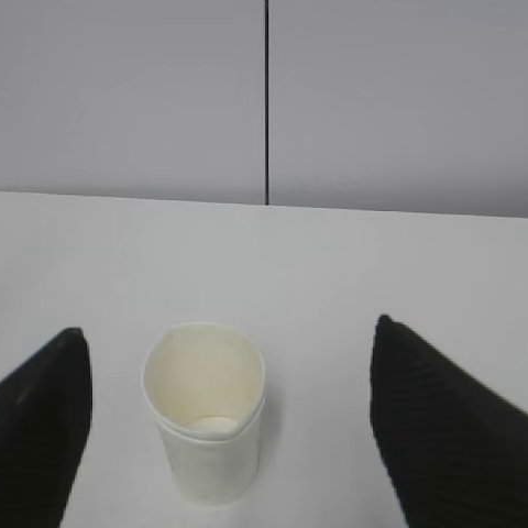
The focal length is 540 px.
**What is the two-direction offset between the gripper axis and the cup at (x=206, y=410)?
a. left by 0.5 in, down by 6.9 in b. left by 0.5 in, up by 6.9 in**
a. left by 0.5 in, down by 6.9 in

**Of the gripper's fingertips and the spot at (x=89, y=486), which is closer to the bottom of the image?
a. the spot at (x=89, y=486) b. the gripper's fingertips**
a. the spot at (x=89, y=486)

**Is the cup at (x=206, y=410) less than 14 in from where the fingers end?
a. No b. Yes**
b. Yes

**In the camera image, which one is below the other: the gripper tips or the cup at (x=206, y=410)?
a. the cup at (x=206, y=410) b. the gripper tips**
a. the cup at (x=206, y=410)

